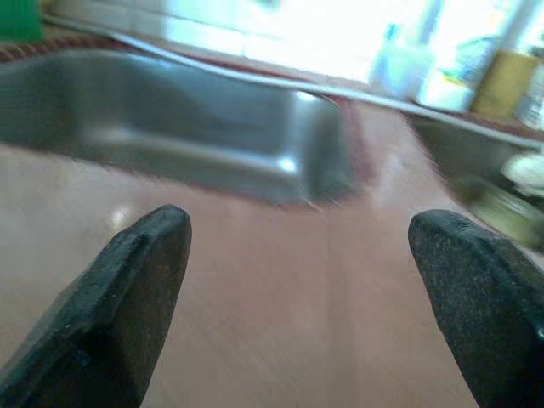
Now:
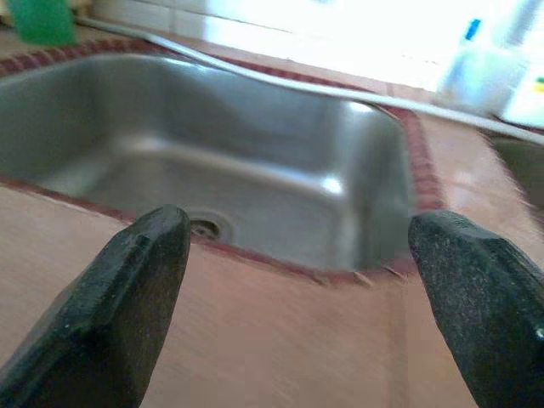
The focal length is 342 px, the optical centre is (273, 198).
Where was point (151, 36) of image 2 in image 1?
[115, 34]
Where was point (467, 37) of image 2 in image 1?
[388, 38]
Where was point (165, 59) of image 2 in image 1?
[131, 56]
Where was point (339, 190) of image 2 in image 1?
[292, 168]
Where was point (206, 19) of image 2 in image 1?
[166, 18]
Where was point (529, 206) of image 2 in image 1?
[430, 164]
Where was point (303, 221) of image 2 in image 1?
[262, 197]
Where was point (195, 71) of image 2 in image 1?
[159, 67]
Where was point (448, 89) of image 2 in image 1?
[376, 80]
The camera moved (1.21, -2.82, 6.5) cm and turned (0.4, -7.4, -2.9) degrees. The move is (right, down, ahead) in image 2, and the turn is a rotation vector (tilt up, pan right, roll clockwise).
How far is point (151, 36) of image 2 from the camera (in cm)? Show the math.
Match in image 1: (115, 34)
Lens distortion: small
Corrected for the turn = (115, 34) rotated by (-0.4, 7.4, 2.9) degrees = (174, 38)
Shift in x = 174 − 151 = 23 px
Pixels from centre = 174 − 273 = -99 px
Depth = (focal length × move right − pixels from centre × move ahead) / shift = (342 × 1.21 − (-99) × 6.5) / 23 = (413.82 − (-643.5)) / 23 = 1057.32 / 23 = 46.0 cm
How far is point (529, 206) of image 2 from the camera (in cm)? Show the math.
Match in image 1: (430, 164)
Lens distortion: small
Corrected for the turn = (430, 164) rotated by (-0.4, 7.4, 2.9) degrees = (489, 174)
Shift in x = 489 − 529 = -40 px
Pixels from centre = 489 − 273 = 216 px
Depth = (focal length × move right − pixels from centre × move ahead) / shift = (342 × 1.21 − 216 × 6.5) / (-40) = (413.82 − 1404) / (-40) = -990.18 / (-40) = 24.8 cm
